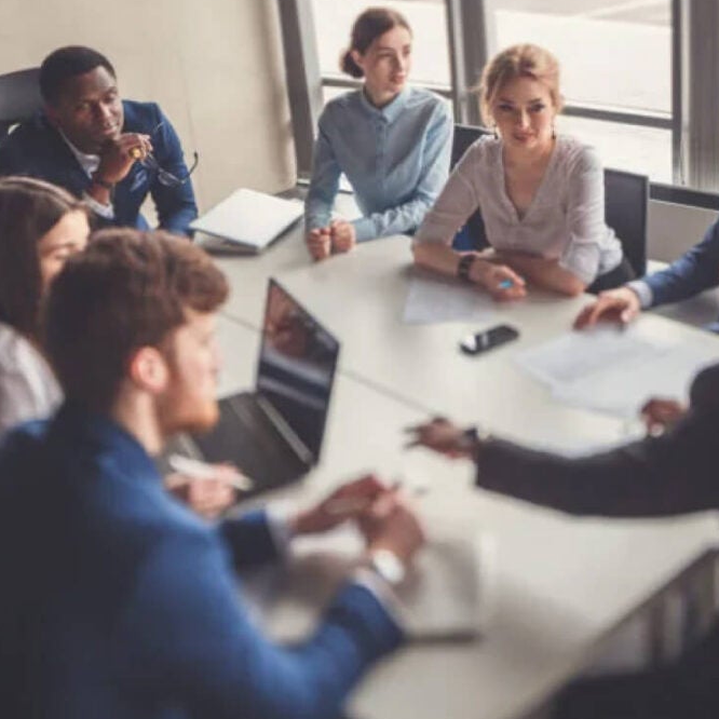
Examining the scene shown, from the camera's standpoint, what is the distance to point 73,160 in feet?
10.8

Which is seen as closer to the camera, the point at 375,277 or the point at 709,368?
the point at 709,368

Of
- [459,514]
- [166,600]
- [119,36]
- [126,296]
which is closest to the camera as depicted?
[166,600]

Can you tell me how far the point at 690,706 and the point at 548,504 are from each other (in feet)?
1.11

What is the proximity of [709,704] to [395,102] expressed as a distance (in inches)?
90.6

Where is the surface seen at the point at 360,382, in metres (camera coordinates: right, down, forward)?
(0.00, 0.05, 2.21)

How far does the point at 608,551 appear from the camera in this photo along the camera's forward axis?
1.62 metres

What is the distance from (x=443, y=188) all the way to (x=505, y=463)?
148cm

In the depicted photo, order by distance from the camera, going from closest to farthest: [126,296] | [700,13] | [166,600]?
[166,600]
[126,296]
[700,13]

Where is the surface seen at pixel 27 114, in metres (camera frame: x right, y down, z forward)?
(-1.16, -0.86, 3.83)

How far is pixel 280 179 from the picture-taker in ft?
18.9

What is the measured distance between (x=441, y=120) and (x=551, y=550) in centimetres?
204

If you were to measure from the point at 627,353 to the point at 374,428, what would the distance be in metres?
0.57

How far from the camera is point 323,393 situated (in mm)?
1866

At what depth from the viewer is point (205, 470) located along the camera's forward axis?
1.89 meters

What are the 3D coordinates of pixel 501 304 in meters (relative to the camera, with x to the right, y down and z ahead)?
(0.33, -0.13, 2.54)

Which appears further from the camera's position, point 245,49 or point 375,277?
point 245,49

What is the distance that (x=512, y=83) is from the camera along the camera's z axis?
2.73 metres

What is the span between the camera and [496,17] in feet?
15.3

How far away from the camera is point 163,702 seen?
1209 millimetres

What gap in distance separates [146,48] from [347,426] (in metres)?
3.53

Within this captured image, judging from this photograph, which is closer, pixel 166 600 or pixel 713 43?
pixel 166 600

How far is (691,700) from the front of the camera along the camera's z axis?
5.11 ft
